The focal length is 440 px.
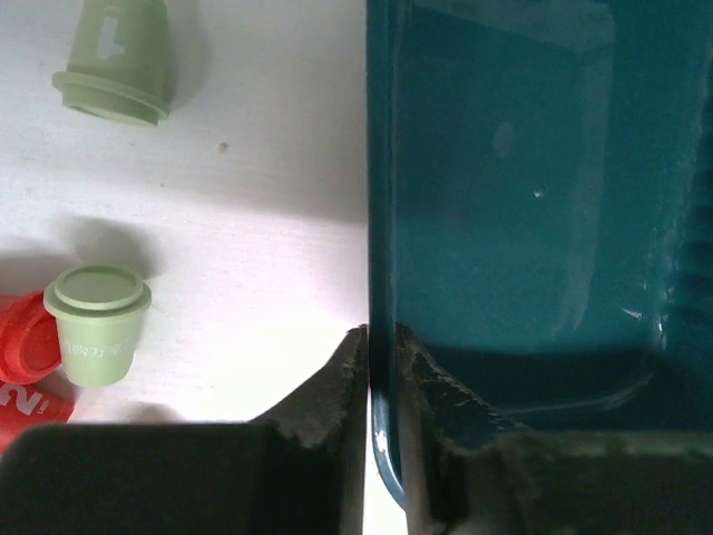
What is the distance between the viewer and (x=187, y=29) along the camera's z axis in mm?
163

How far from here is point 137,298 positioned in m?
0.171

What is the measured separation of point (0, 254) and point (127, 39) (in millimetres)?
107

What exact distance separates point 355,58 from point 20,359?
0.555 feet

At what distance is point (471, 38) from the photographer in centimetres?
16.0

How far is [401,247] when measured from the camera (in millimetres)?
177

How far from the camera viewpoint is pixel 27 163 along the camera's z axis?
0.560 ft

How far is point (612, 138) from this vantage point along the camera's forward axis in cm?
17.5

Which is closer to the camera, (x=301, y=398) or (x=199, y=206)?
(x=301, y=398)

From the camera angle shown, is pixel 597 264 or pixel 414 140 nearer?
pixel 414 140

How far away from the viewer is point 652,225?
0.188 m

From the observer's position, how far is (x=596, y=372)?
0.200m

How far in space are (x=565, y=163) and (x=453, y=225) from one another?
5.2 centimetres

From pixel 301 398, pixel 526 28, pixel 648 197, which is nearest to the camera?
pixel 301 398

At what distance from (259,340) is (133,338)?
0.051 metres

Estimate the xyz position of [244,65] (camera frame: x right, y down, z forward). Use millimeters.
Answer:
(-43, -79, 167)

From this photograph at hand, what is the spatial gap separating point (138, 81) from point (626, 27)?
0.179m

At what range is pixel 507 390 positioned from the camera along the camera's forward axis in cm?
19.8

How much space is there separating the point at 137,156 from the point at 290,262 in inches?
2.91

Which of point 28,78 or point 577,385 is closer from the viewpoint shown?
point 28,78

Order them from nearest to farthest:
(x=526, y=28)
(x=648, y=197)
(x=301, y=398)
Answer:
1. (x=301, y=398)
2. (x=526, y=28)
3. (x=648, y=197)

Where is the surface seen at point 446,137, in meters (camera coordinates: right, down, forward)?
(0.034, -0.051, 0.167)

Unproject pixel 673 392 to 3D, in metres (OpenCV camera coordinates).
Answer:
(0.137, 0.053, 0.186)
